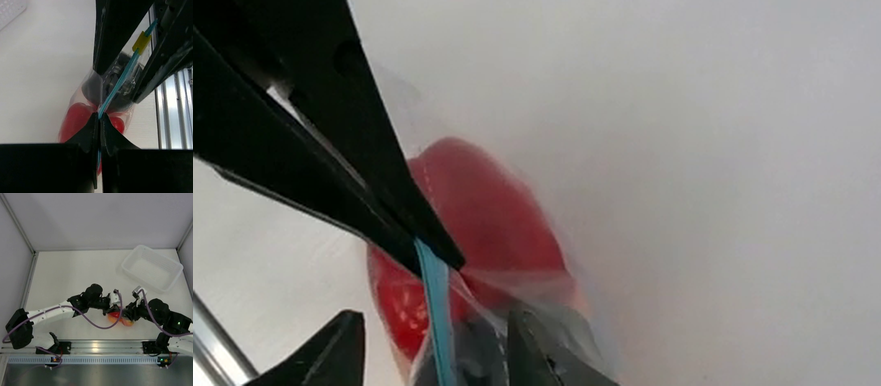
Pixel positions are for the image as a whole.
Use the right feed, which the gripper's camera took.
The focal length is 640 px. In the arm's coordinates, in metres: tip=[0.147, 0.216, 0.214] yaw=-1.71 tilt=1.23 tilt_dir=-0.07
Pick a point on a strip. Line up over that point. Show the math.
Strip: at (439, 329)
Going straight down, the gripper lands at: (450, 339)
Offset right in the picture ~ -0.002 m
Offset up in the picture ~ 0.003 m
Picture right, in the arm's axes = (cos(yaw), sin(yaw)) = (cos(-1.71), sin(-1.71)) = (-0.139, -0.990)
Picture up, in the arm's axes = (-sin(yaw), cos(yaw)) = (0.990, -0.139)
Move = offset right * picture right + offset up * picture up = -0.002 * (-0.139, -0.990) + 0.003 * (0.990, -0.139) = (0.003, 0.002) m
Goal = tip + move = (0.147, 0.216) + (0.003, 0.002) = (0.150, 0.218) m
Length of the move = sqrt(0.003**2 + 0.002**2) = 0.004 m
Lined up before the move (within 0.02 m)? 0.004 < 0.02, so yes
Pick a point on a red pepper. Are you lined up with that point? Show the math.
Red pepper: at (483, 224)
Going straight down, the gripper lands at: (450, 339)
Offset right in the picture ~ 0.005 m
Offset up in the picture ~ 0.044 m
Picture right, in the arm's axes = (cos(yaw), sin(yaw)) = (cos(-1.71), sin(-1.71)) = (-0.139, -0.990)
Picture up, in the arm's axes = (-sin(yaw), cos(yaw)) = (0.990, -0.139)
Move = offset right * picture right + offset up * picture up = 0.005 * (-0.139, -0.990) + 0.044 * (0.990, -0.139) = (0.043, -0.011) m
Goal = tip + move = (0.147, 0.216) + (0.043, -0.011) = (0.190, 0.205) m
Length of the move = sqrt(0.043**2 + (-0.011)**2) = 0.044 m
Lined up (within 0.02 m)? 0.044 >= 0.02, so no
